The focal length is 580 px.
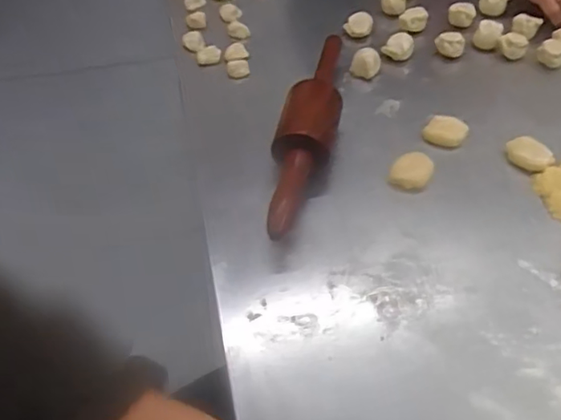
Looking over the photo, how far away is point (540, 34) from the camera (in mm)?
736

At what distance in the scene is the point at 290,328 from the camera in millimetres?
497

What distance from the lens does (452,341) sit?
1.576 feet

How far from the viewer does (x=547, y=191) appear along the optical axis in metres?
0.571

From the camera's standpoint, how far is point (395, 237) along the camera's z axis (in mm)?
548

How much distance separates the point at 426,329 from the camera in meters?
0.489

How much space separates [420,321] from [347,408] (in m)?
0.097

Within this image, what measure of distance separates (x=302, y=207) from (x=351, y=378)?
0.170m

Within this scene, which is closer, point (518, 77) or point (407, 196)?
point (407, 196)

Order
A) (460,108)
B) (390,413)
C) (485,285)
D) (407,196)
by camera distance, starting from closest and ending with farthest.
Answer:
(390,413) < (485,285) < (407,196) < (460,108)

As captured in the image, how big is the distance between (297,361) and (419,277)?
0.133 metres

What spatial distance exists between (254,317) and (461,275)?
0.189 metres

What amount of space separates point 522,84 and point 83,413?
59.4cm

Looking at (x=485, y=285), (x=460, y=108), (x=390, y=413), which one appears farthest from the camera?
(x=460, y=108)

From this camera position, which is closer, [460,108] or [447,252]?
[447,252]

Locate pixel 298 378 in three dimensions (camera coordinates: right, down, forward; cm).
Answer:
(1.4, 13.7, 47.5)

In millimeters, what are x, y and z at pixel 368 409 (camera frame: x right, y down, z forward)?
(70, 157, 458)

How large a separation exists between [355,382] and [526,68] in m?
0.464

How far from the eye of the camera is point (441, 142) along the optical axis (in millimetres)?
625

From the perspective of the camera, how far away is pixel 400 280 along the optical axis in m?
0.519

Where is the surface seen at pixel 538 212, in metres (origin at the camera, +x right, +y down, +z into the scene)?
(0.252, 0.002, 0.561)

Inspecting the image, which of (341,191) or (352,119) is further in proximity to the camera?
(352,119)

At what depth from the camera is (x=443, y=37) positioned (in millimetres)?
708
